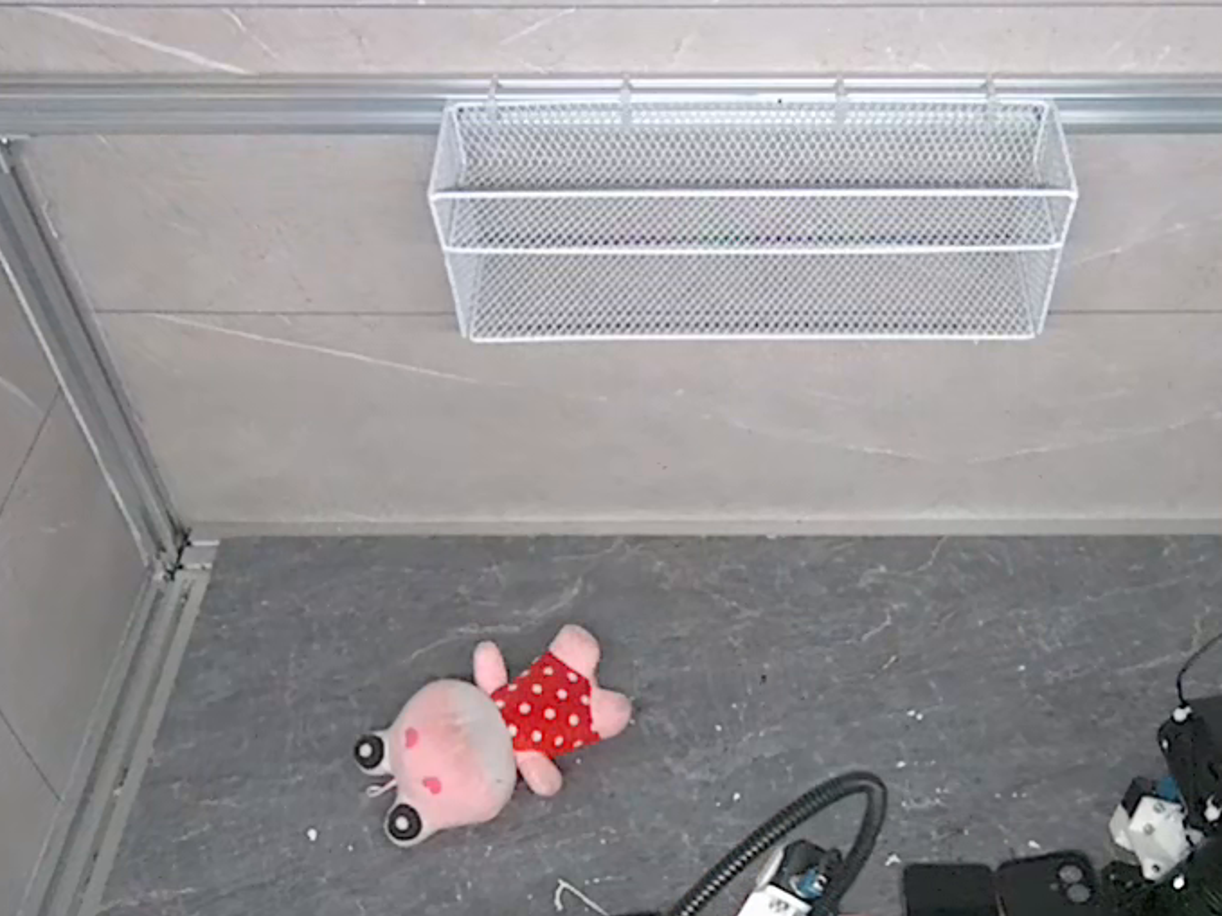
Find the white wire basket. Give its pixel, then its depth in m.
(790, 236), 1.026 m
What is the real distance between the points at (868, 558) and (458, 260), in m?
0.483
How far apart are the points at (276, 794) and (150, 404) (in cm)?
38.1
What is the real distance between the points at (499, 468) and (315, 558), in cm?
19.2
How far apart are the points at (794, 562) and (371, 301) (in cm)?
43.2
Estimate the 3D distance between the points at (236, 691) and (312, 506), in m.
0.218
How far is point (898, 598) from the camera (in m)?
1.189
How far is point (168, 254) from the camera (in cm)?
104.0
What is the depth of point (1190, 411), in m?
1.171
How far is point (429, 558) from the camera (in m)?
1.216
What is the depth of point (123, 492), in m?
1.190
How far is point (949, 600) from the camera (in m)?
1.186
